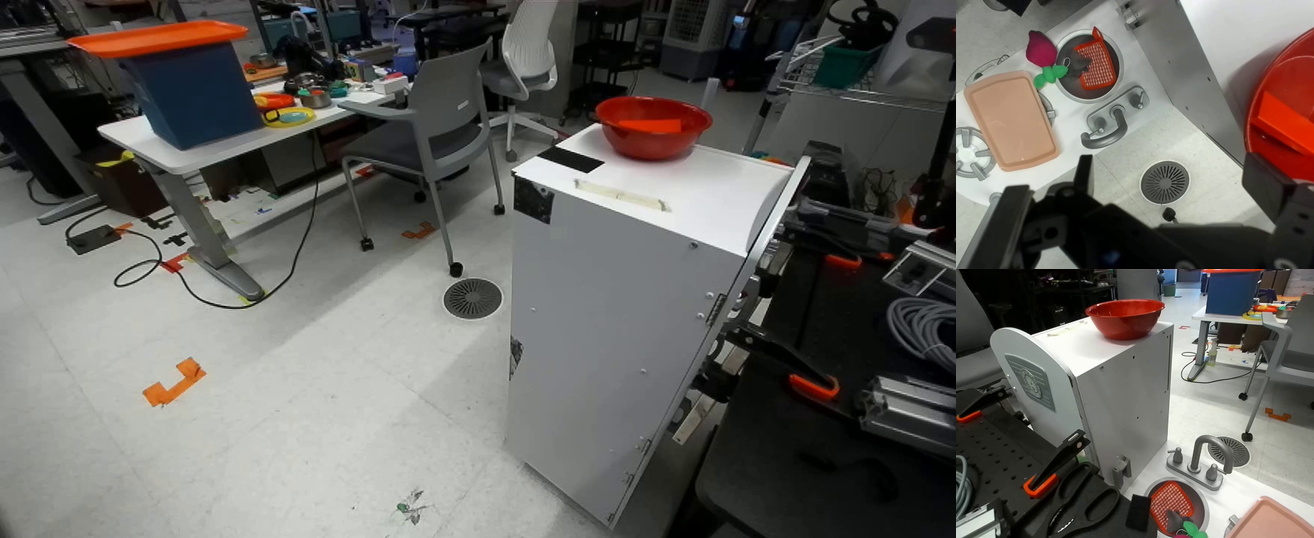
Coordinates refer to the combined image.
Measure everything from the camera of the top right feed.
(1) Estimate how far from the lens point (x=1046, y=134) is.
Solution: 0.638 m
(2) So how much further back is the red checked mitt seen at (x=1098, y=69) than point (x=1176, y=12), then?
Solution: 0.370 m
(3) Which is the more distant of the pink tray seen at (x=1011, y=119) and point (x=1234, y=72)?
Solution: the pink tray seen at (x=1011, y=119)
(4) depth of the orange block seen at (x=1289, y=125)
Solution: 0.266 m
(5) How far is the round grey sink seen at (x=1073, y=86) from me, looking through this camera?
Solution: 0.646 m
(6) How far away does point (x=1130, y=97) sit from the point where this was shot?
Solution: 0.648 m
